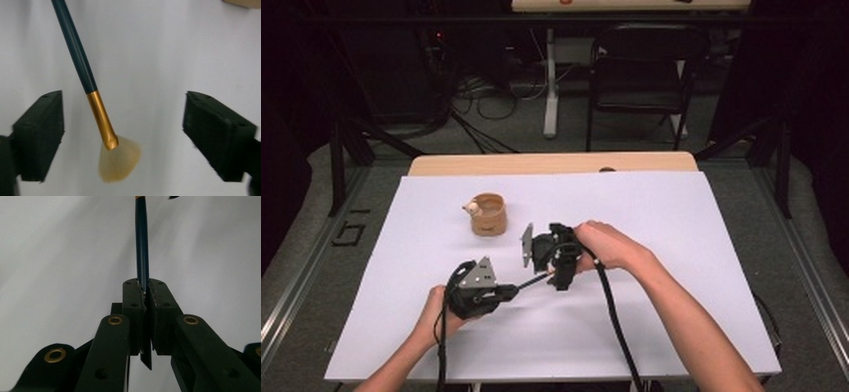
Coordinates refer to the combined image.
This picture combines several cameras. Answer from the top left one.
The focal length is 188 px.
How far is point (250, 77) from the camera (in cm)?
21.1
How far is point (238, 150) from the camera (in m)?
0.067
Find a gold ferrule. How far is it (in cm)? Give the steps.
Position in the image: (101, 120)
Endpoints: (90, 92), (113, 148)
Size in pixels = sqrt((113 - 90)**2 + (148 - 92)**2) = 61 px
Actual size ~ 3.4 cm
Depth = focal length * actual size / size in pixels = 188 * 3.4 / 61 = 10.5 cm
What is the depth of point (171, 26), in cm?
17.7
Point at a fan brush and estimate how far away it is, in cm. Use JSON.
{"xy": [92, 90], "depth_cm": 10.1}
